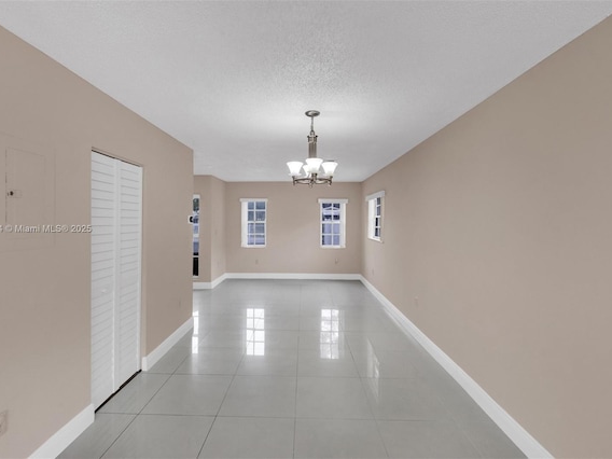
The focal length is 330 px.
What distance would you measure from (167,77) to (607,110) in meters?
2.47

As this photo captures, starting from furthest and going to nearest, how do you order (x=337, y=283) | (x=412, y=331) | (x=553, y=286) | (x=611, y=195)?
(x=337, y=283)
(x=412, y=331)
(x=553, y=286)
(x=611, y=195)

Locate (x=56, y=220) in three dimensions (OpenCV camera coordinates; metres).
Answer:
(-1.56, -0.06, 1.99)

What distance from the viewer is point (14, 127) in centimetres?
168

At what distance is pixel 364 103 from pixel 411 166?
197 cm

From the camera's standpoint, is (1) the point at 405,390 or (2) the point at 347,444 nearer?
(2) the point at 347,444

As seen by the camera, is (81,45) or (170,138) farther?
(170,138)

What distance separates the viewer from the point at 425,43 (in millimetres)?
1786

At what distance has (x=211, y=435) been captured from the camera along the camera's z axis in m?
2.21

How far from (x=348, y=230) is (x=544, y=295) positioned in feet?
20.5

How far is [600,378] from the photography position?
159 centimetres

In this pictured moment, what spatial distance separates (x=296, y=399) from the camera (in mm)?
2684

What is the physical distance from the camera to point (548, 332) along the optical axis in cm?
193

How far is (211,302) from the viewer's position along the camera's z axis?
5855mm

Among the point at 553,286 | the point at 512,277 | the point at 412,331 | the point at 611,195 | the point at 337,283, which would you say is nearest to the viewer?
the point at 611,195

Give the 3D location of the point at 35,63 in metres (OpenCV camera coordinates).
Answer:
(-1.54, -0.95, 1.81)

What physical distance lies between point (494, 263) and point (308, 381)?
6.12 feet

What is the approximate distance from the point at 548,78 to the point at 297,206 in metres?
6.40

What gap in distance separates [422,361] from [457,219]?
155 cm

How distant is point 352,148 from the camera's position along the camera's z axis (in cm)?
434

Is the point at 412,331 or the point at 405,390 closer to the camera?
the point at 405,390

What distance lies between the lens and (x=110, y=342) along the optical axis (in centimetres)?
265

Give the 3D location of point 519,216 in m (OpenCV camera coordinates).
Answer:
(1.41, -0.09, 2.19)
